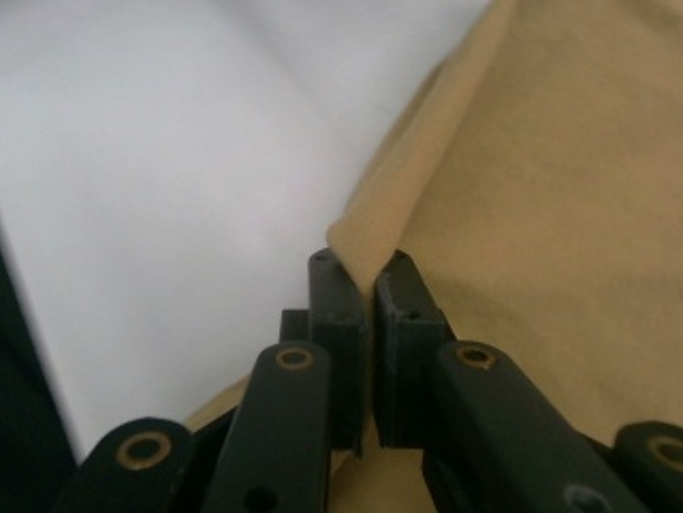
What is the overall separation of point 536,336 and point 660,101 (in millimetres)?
72

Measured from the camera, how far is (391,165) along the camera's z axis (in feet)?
0.376

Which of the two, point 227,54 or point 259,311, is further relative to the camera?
point 227,54

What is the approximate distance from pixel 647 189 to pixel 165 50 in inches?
6.04

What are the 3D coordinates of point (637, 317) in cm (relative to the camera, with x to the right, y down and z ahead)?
(6.2, 1.3, 10.1)

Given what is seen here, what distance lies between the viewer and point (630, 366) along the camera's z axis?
0.321 ft

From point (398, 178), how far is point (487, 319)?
3.8 centimetres

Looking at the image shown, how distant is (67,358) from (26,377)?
11.1 cm

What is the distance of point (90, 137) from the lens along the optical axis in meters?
0.152

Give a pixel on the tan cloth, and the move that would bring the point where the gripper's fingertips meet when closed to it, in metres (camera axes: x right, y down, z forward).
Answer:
[374, 229], offset (0.006, -0.014, -0.009)

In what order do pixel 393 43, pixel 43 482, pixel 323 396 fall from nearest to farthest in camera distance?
pixel 323 396 < pixel 393 43 < pixel 43 482

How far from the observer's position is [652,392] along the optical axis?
3.79 inches

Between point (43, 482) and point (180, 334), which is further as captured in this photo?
point (43, 482)

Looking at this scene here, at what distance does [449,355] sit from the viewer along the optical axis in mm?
73

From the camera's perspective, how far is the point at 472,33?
0.444 ft

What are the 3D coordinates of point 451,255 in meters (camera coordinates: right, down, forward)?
(0.026, 0.000, 0.112)

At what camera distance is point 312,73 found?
0.151 metres

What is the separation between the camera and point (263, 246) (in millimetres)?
134
